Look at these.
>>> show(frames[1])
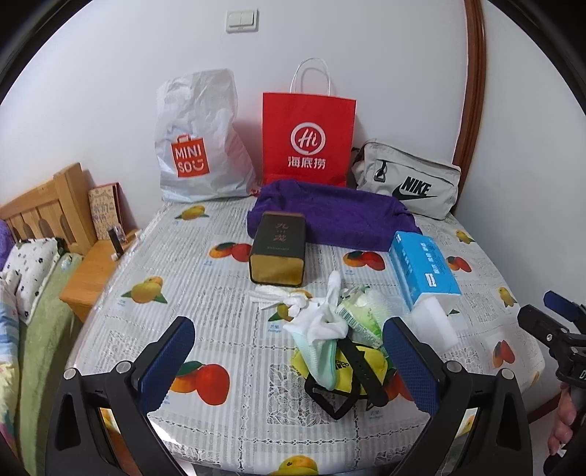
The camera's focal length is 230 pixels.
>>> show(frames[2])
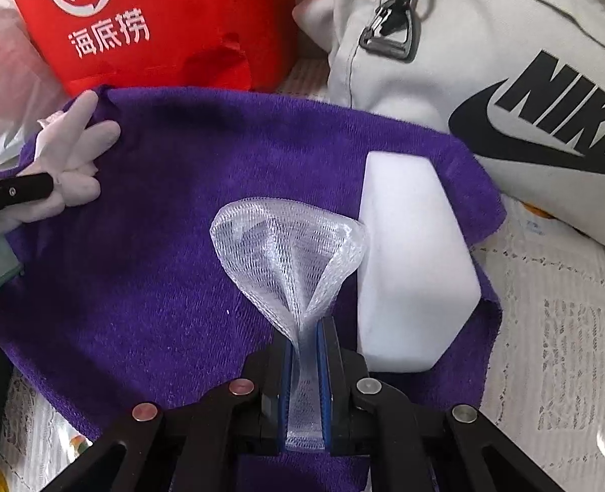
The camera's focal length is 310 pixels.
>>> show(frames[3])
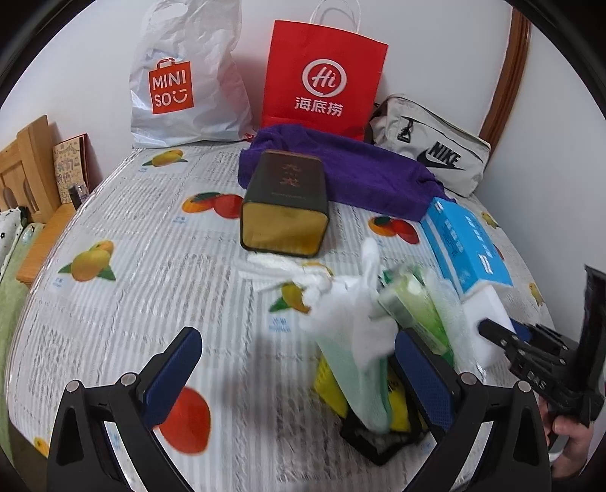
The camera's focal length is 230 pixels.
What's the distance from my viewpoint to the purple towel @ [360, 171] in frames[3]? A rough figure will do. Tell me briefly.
About 410 mm from the camera.
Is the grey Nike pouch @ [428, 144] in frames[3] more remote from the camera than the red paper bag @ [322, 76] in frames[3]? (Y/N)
Y.
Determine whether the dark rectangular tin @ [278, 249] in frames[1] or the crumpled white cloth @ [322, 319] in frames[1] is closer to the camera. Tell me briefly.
Looks like the crumpled white cloth.
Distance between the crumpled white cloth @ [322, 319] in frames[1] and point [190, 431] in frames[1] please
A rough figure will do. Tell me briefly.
205 mm or so.
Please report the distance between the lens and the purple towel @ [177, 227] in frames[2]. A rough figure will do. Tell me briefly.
Maybe 176 mm.
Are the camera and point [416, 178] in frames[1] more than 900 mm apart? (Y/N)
N.
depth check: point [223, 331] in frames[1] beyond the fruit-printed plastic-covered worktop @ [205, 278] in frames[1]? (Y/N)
N.
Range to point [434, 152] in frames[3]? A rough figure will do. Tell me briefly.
Close to 433 mm.
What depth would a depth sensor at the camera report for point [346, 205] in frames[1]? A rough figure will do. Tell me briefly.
Maybe 562 mm.
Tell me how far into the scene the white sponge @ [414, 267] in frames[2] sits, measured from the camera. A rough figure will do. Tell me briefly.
Roughly 84 mm from the viewpoint.
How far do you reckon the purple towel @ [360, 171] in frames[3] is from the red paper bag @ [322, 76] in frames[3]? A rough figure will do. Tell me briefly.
Around 212 mm.
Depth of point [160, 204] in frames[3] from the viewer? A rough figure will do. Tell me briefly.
Around 261 mm.
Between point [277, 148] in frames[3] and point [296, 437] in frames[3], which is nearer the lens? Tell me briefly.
Point [296, 437] in frames[3] is nearer.
